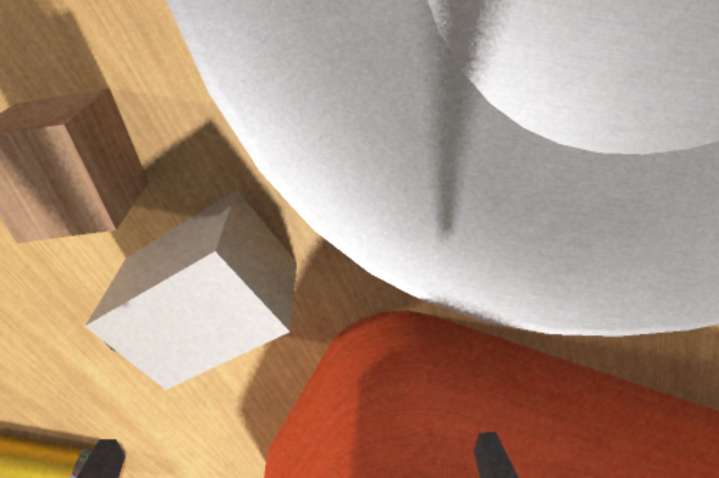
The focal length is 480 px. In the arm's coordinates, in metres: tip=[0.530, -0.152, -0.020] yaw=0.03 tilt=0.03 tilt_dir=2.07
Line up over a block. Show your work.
Block: pixel (199, 294)
Spot straight below the gripper: (309, 278)
Gap right in the image ≈ -0.027 m
Gap up in the image ≈ 0.021 m (measured parallel to the ground, though from here the point appears below the landing spot)
Image right, in the arm's axes = (cos(yaw), sin(yaw)) = (cos(0.03), sin(0.03)) = (1.000, 0.030)
Image up, in the arm's axes = (-sin(yaw), cos(yaw)) = (-0.030, 1.000)
Move = gap right × image right + gap up × image up = -0.027 × (1.000, 0.030) + 0.021 × (-0.030, 1.000) = (-0.028, 0.020) m
Goal = tip + move = (0.530, -0.152) + (-0.028, 0.020) = (0.502, -0.132) m
Length of the move = √((-0.028)² + 0.020²) = 0.034 m
Lined up before moving (within 0.02 m)? 0.034 ≥ 0.02, so no
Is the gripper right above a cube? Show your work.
Cube: pixel (56, 166)
Spot straight below the gripper: (309, 278)
Gap right in the image ≈ -0.056 m
Gap up in the image ≈ 0.057 m
Image right, in the arm's axes = (cos(yaw), sin(yaw)) = (cos(0.03), sin(0.03)) = (1.000, 0.030)
Image up, in the arm's axes = (-sin(yaw), cos(yaw)) = (-0.030, 1.000)
Move = gap right × image right + gap up × image up = -0.056 × (1.000, 0.030) + 0.057 × (-0.030, 1.000) = (-0.058, 0.055) m
Goal = tip + move = (0.530, -0.152) + (-0.058, 0.055) = (0.472, -0.097) m
Length of the move = √((-0.058)² + 0.055²) = 0.080 m
Lined up (within 0.02 m)? 0.080 ≥ 0.02, so no
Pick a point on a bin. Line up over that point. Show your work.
Bin: pixel (571, 462)
Spot straight below the gripper: (309, 278)
Gap right in the image ≈ 0.081 m
Gap up in the image ≈ -0.034 m
Image right, in the arm's axes = (cos(yaw), sin(yaw)) = (cos(0.03), sin(0.03)) = (1.000, 0.030)
Image up, in the arm's axes = (-sin(yaw), cos(yaw)) = (-0.030, 1.000)
Move = gap right × image right + gap up × image up = 0.081 × (1.000, 0.030) + (-0.034) × (-0.030, 1.000) = (0.082, -0.032) m
Goal = tip + move = (0.530, -0.152) + (0.082, -0.032) = (0.612, -0.184) m
Length of the move = √(0.082² + (-0.032)²) = 0.088 m
Lined up before moving (within 0.02 m)? 0.088 ≥ 0.02, so no
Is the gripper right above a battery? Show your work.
Battery: pixel (28, 460)
Spot straight below the gripper: (309, 278)
Gap right in the image ≈ -0.134 m
Gap up in the image ≈ -0.091 m
Image right, in the arm's axes = (cos(yaw), sin(yaw)) = (cos(0.03), sin(0.03)) = (1.000, 0.030)
Image up, in the arm's axes = (-sin(yaw), cos(yaw)) = (-0.030, 1.000)
Move = gap right × image right + gap up × image up = -0.134 × (1.000, 0.030) + (-0.091) × (-0.030, 1.000) = (-0.131, -0.095) m
Goal = tip + move = (0.530, -0.152) + (-0.131, -0.095) = (0.399, -0.247) m
Length of the move = √((-0.131)² + (-0.095)²) = 0.162 m
Lined up (within 0.02 m)? 0.162 ≥ 0.02, so no
